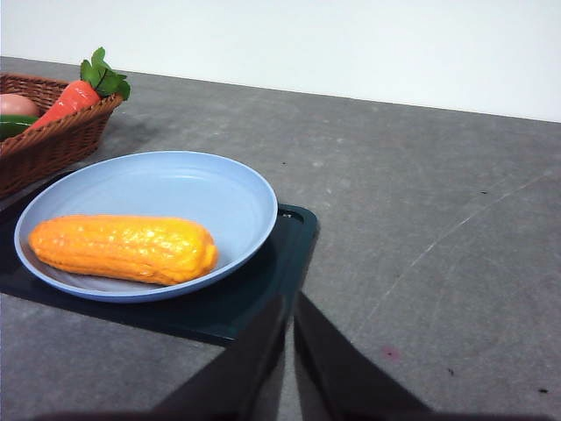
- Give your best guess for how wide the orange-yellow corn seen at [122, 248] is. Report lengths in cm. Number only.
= 4.3
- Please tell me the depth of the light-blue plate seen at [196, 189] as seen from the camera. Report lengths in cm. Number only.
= 39.0
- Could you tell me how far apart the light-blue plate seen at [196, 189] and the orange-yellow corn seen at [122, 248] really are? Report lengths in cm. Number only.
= 13.7
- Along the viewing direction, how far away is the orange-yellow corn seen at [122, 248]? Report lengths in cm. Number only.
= 26.3
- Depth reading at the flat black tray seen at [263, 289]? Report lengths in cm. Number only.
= 29.1
